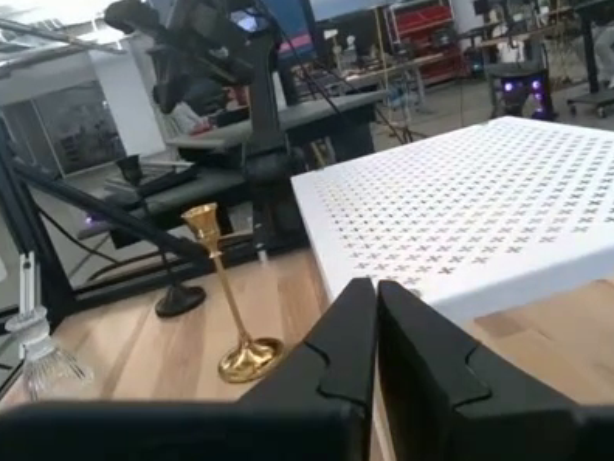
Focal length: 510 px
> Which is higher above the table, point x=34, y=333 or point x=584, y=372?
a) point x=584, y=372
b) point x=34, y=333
b
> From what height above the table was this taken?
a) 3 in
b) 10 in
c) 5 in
b
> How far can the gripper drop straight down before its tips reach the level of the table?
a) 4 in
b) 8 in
b
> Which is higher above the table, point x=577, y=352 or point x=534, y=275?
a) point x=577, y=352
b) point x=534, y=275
b
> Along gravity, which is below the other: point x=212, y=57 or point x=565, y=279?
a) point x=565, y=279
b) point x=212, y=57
a
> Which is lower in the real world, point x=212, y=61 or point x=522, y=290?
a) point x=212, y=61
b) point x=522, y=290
b
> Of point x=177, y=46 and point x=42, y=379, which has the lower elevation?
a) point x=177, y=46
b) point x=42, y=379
b
